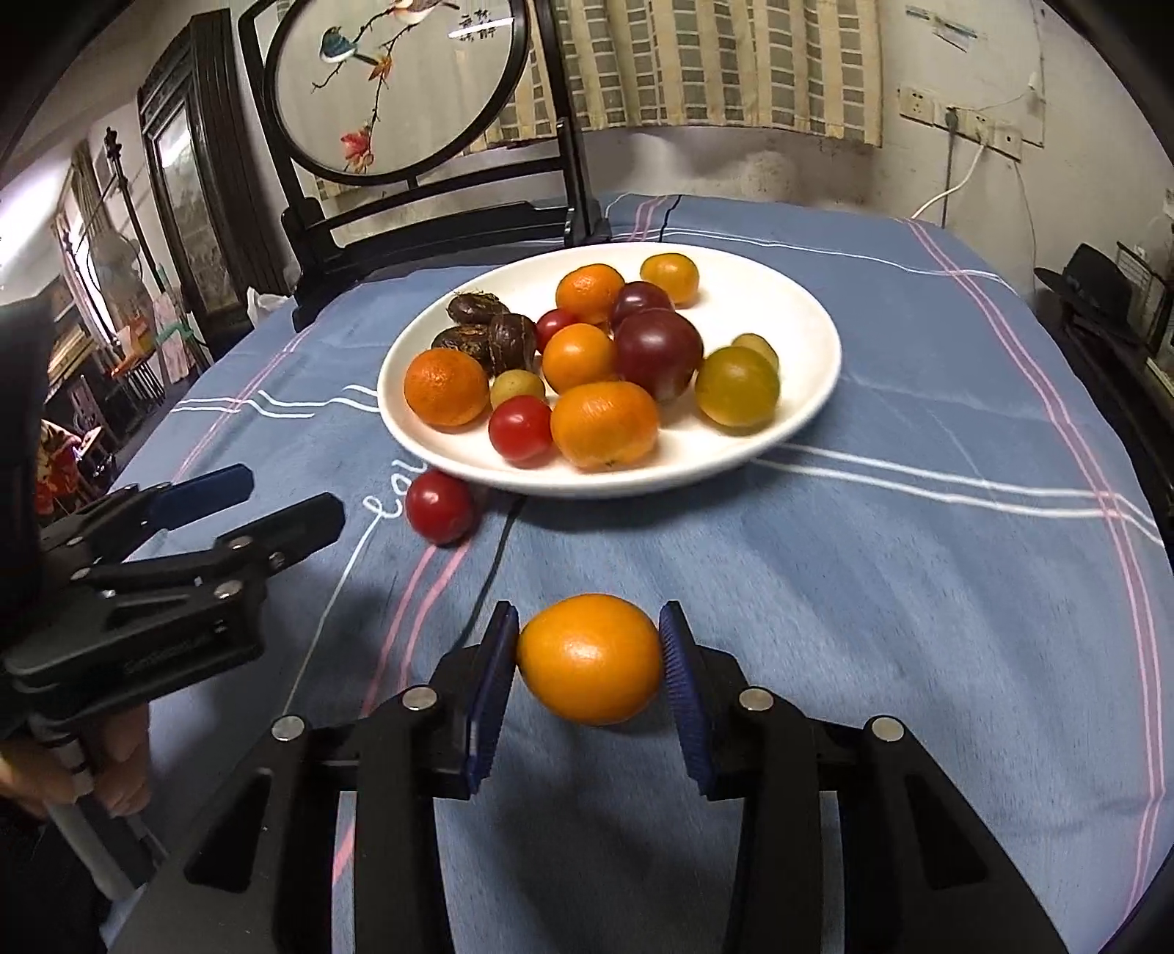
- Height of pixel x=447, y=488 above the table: 2.1 cm
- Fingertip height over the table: 2.4 cm
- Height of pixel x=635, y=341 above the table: 4.7 cm
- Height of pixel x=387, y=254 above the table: 3.4 cm
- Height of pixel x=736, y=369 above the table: 3.7 cm
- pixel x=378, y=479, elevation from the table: 0.0 cm
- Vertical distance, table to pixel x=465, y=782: 7.1 cm
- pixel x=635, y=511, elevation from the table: 0.0 cm
